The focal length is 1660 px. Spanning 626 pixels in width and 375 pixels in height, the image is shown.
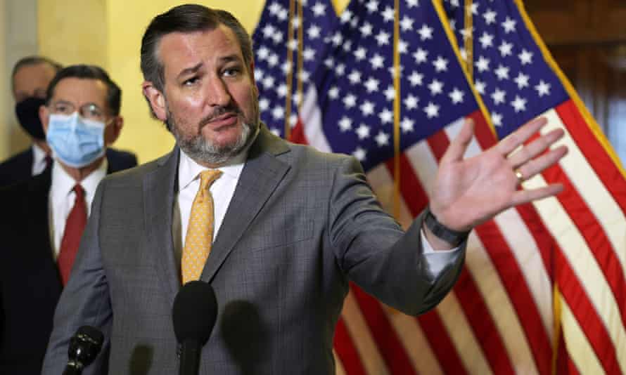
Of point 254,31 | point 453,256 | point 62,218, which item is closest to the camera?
point 453,256

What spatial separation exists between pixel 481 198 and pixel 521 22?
4276 millimetres

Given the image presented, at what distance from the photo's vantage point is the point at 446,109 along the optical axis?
673cm

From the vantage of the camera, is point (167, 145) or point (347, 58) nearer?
point (347, 58)

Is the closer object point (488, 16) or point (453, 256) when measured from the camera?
point (453, 256)

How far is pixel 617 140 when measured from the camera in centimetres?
843

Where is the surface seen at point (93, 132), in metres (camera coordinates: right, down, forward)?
(-0.86, -0.22, 6.50)

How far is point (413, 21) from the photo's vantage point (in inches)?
270

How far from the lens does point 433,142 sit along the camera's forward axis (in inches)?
265

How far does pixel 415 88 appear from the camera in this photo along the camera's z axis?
6801 mm

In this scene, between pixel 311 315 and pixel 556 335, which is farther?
pixel 556 335

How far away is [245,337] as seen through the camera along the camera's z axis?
361cm

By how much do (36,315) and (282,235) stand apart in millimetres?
2048

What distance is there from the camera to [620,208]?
6.32m

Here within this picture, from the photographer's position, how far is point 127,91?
30.6 feet

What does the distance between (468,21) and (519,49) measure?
325 mm

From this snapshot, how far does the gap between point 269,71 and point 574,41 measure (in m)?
1.80

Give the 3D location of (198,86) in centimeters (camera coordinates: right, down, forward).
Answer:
(-27, -24, 393)

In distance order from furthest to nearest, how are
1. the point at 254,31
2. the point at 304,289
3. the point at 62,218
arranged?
the point at 254,31 > the point at 62,218 > the point at 304,289

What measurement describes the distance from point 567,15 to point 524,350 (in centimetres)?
288

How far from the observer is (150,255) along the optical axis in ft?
12.7

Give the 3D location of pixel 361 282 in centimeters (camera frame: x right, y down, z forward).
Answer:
(10, 20, 344)

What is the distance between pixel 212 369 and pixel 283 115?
428 centimetres
